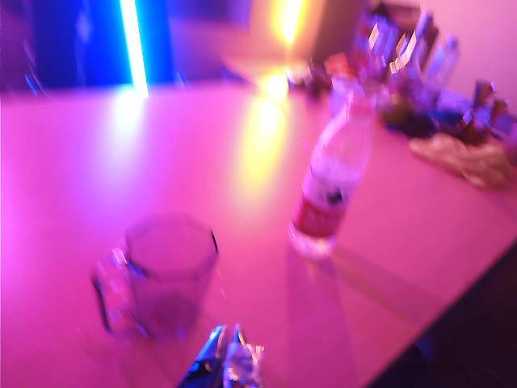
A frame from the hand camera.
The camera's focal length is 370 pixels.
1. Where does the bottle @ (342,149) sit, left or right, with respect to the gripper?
right
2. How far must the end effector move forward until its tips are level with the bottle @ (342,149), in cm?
33.6
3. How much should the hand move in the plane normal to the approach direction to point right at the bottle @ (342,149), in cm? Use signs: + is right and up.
[9.5, -8.2]
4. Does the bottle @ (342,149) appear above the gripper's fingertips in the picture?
yes
